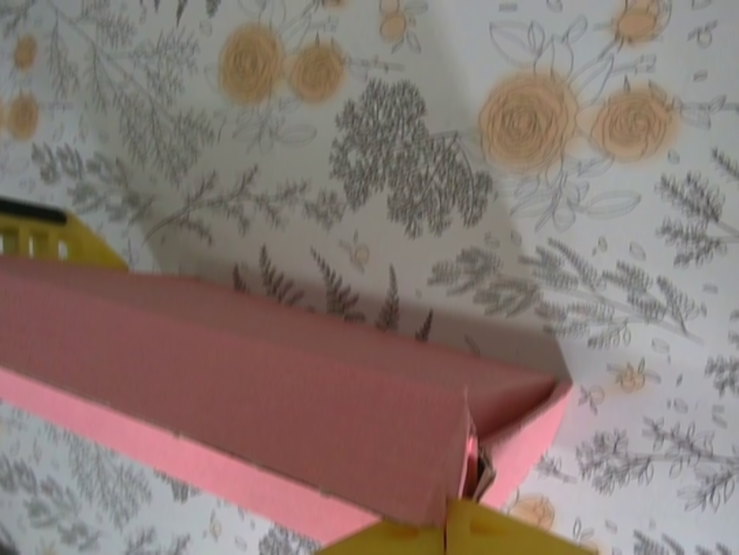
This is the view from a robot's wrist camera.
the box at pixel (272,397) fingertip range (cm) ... 4
